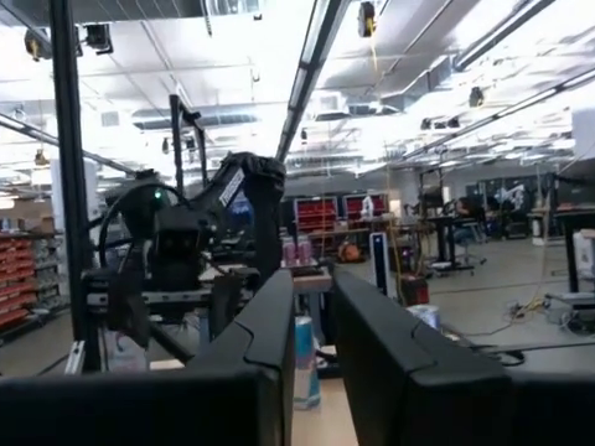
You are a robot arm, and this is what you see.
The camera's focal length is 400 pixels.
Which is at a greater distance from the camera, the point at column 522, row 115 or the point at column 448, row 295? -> The point at column 522, row 115
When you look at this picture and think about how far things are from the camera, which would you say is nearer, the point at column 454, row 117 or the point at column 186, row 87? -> The point at column 186, row 87
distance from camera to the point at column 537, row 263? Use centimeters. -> Roughly 509 centimetres
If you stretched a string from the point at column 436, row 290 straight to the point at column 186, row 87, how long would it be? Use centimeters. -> Roughly 376 centimetres
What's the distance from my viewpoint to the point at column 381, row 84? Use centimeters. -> Roughly 511 centimetres
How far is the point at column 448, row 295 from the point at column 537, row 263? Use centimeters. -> Roughly 131 centimetres
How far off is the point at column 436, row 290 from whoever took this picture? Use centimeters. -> Roughly 492 centimetres
